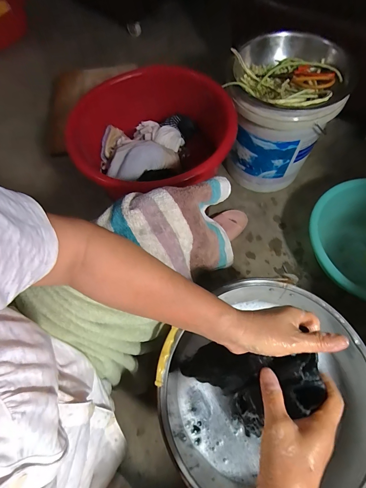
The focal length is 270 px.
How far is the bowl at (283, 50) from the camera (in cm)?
65.6
